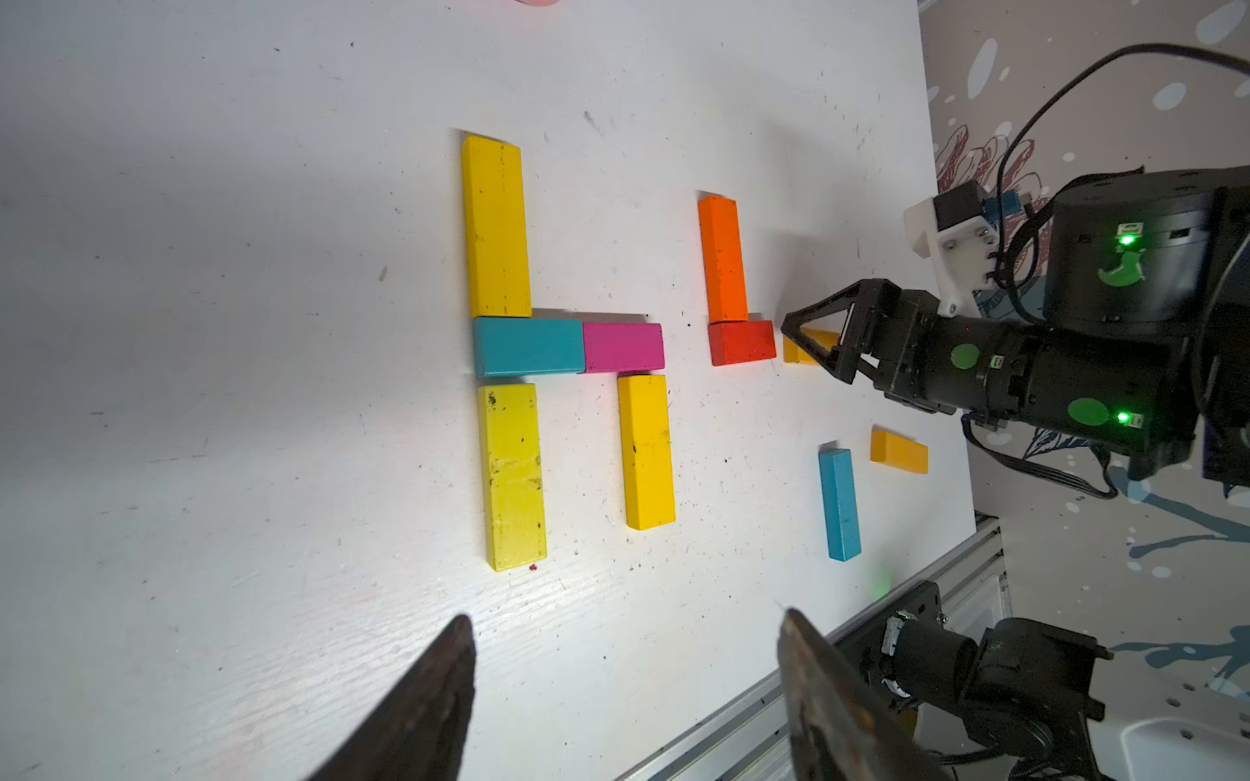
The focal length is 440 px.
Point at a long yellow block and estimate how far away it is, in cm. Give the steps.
Pixel: (492, 161)
Opposite edges: (490, 140), (502, 316)
Size in pixels = sqrt((502 - 490)^2 + (316 - 140)^2) = 176 px
Real size ≈ 8.9 cm
Depth = focal length * real size / size in pixels = 440 * 8.9 / 176 = 22.2 cm
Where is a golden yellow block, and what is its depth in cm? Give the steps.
Pixel: (644, 392)
Opposite edges: (622, 454), (670, 450)
Size in pixels = sqrt((670 - 622)^2 + (454 - 450)^2) = 48 px
Real size ≈ 3.1 cm
Depth = focal length * real size / size in pixels = 440 * 3.1 / 48 = 28.4 cm
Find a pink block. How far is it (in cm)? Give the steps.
Pixel: (622, 345)
Opposite edges: (623, 323), (624, 371)
Size in pixels = sqrt((624 - 623)^2 + (371 - 323)^2) = 48 px
Real size ≈ 2.8 cm
Depth = focal length * real size / size in pixels = 440 * 2.8 / 48 = 25.7 cm
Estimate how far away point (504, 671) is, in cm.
23.1
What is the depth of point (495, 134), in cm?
24.9
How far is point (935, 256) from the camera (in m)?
0.29
